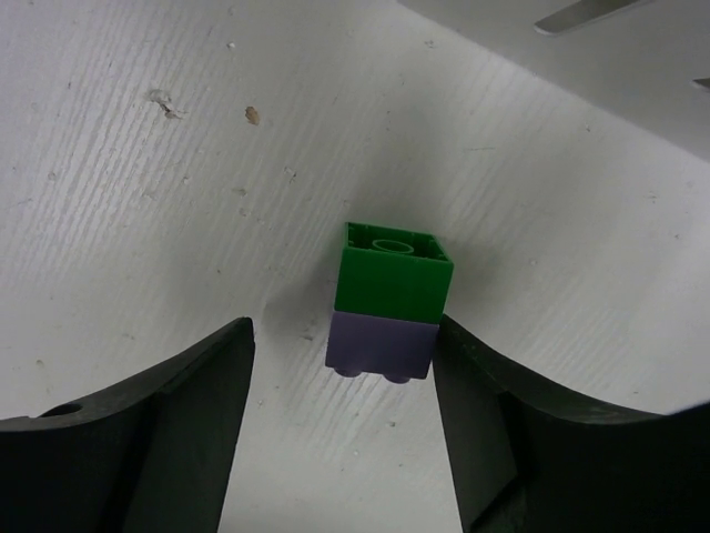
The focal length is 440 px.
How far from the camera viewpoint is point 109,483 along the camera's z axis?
2.51 inches

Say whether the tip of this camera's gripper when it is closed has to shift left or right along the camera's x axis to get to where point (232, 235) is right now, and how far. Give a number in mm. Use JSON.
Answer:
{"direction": "left", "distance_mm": 38}

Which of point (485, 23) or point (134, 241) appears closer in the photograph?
point (485, 23)

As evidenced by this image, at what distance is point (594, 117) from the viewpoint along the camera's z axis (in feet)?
0.456

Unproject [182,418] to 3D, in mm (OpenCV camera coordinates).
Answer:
(-36, 30, 89)

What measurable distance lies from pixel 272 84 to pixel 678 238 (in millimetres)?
148

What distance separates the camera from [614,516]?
0.050m

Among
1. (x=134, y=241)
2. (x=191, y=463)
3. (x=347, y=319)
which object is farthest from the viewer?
(x=134, y=241)

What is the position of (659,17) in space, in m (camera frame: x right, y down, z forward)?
(0.048, -0.040, 0.070)

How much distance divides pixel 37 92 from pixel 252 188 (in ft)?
0.234

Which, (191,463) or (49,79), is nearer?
(191,463)

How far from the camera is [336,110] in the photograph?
0.451 ft

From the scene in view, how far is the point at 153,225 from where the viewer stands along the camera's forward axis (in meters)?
0.149

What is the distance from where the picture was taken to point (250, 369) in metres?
0.145

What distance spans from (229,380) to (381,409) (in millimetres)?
74

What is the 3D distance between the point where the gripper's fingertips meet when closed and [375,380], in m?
0.034

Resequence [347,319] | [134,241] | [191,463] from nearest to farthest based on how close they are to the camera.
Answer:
[191,463] → [347,319] → [134,241]

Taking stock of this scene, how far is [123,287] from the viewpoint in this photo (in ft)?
0.512

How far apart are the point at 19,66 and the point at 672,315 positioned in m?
0.237

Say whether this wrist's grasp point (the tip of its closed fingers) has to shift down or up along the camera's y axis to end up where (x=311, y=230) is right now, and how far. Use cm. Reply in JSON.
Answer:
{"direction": "up", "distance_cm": 3.3}

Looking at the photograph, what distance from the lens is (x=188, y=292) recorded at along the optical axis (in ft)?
0.515

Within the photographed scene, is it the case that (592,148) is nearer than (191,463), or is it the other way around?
(191,463)

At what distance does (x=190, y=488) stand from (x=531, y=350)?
127 mm

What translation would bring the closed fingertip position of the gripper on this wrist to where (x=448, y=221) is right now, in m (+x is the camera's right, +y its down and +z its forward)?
(0.036, -0.036, 0.001)

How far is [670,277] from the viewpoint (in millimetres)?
158

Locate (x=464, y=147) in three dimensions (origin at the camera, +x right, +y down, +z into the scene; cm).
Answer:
(3.5, -4.0, 14.2)

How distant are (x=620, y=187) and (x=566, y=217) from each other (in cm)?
2.0
